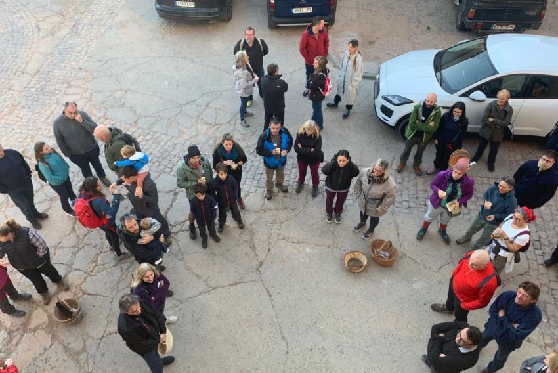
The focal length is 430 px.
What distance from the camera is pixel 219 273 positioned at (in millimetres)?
6289

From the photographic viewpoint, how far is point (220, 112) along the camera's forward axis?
29.6 feet

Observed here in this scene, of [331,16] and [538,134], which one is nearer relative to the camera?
[538,134]

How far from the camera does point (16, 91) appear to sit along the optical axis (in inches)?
379

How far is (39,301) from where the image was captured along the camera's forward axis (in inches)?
237

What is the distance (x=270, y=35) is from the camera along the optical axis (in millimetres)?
11094

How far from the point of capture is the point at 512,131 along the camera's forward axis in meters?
7.54

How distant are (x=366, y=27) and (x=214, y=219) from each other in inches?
299

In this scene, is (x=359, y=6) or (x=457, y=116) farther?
(x=359, y=6)

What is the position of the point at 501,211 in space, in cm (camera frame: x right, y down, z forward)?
(299, 34, 572)

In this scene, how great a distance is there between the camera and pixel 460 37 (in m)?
10.9

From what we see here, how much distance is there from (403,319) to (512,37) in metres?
5.89

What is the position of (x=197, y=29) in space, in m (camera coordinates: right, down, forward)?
(-2.17, -4.21, 11.42)

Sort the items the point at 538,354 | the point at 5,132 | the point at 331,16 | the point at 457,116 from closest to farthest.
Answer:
1. the point at 538,354
2. the point at 457,116
3. the point at 5,132
4. the point at 331,16

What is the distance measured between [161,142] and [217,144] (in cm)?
243

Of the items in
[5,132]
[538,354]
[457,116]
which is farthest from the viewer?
[5,132]

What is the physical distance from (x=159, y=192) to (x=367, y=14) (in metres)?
7.89

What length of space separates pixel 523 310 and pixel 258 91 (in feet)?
22.1

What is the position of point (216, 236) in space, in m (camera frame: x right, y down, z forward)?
(-0.97, 0.78, 6.64)

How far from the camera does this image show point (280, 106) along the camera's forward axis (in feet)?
25.5

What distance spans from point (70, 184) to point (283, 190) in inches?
138

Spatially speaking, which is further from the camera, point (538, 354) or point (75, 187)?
point (75, 187)

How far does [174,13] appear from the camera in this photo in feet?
35.9
